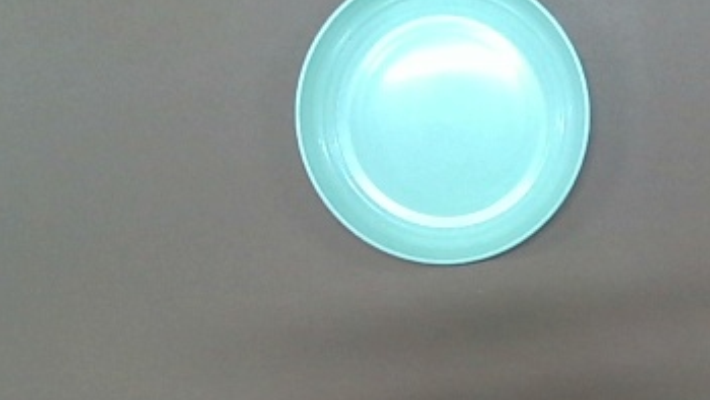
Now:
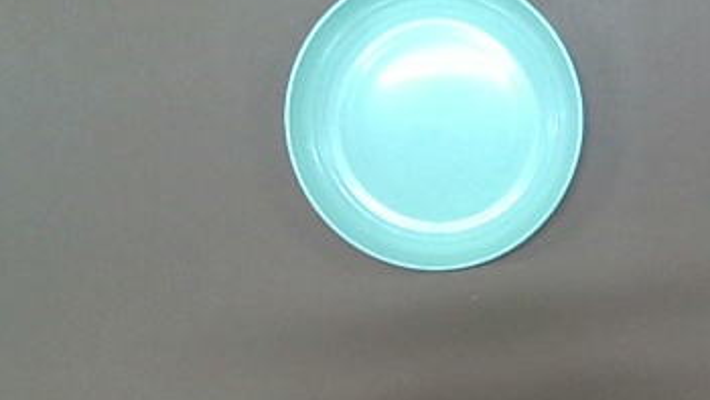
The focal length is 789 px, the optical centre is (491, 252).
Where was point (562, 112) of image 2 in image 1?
[569, 109]
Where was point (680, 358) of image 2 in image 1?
[683, 353]
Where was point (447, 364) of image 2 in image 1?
[453, 357]
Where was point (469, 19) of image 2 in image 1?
[478, 16]
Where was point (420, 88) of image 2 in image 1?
[429, 84]
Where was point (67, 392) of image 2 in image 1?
[77, 382]
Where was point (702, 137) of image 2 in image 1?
[707, 134]
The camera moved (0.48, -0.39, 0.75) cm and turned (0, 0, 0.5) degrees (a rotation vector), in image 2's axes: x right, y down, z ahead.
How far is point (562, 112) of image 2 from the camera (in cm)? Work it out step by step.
Match in image 1: (569, 109)
Lens distortion: small
With the camera's turn undone = (569, 109) rotated by (0, 0, -0.5) degrees = (568, 108)
Parallax in x = 568 - 562 = 6 px, too small to triangulate
Depth by eye ~ 52.1 cm
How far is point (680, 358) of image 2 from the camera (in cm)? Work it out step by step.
Match in image 1: (683, 353)
Lens distortion: small
With the camera's turn undone = (683, 353) rotated by (0, 0, -0.5) degrees = (684, 351)
Parallax in y = 351 - 358 = -7 px, too small to triangulate
Depth by eye ~ 56.1 cm
